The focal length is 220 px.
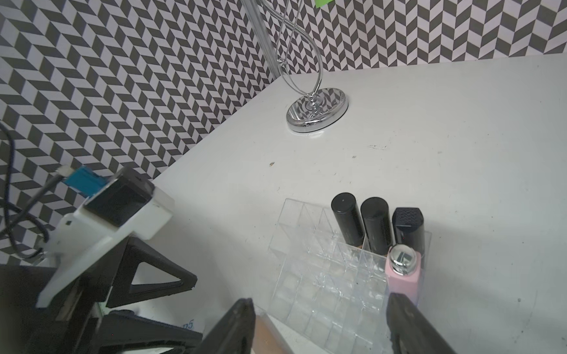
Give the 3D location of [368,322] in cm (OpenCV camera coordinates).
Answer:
(7.9, 12.6, 19.3)

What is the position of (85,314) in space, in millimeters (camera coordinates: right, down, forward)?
(-136, 89, 167)

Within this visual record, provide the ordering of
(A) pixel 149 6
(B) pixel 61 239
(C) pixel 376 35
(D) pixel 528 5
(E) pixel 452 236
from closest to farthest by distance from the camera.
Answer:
(B) pixel 61 239 → (E) pixel 452 236 → (D) pixel 528 5 → (C) pixel 376 35 → (A) pixel 149 6

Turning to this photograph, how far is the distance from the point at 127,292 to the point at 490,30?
654 mm

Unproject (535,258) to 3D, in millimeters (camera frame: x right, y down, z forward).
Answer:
(229, 69, 170)

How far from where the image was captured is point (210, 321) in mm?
258

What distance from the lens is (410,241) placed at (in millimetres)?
137

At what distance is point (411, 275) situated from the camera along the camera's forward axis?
0.130 metres

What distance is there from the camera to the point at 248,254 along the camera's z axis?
0.303 meters

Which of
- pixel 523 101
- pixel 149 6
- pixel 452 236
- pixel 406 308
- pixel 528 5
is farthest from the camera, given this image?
pixel 149 6

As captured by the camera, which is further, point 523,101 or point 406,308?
point 523,101

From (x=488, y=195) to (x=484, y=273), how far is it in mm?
93

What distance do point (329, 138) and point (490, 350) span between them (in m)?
0.342

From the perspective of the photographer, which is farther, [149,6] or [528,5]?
[149,6]

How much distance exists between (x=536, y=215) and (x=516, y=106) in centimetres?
19.8

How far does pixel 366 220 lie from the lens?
15.1 centimetres

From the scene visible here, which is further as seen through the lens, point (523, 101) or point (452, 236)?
point (523, 101)

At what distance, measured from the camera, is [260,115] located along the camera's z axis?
0.620 metres

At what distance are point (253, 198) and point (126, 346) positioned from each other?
0.237 meters

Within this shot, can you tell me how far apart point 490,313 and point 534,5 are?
475mm

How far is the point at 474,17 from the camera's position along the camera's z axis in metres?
0.377

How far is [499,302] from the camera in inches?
6.38

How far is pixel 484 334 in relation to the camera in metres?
0.154
